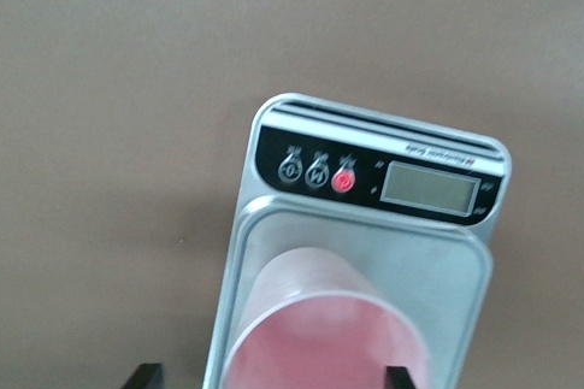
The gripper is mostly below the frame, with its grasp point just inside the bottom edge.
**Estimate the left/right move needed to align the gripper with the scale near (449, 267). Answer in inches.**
Probably 3.6 inches to the right.

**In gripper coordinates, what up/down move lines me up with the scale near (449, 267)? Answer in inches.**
Move the gripper 0.8 inches up.

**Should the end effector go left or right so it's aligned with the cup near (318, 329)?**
Easy: right.

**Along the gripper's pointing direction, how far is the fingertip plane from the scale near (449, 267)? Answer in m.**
Estimated 0.097 metres.

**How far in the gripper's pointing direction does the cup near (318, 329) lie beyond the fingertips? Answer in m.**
I'd say 0.098 metres.

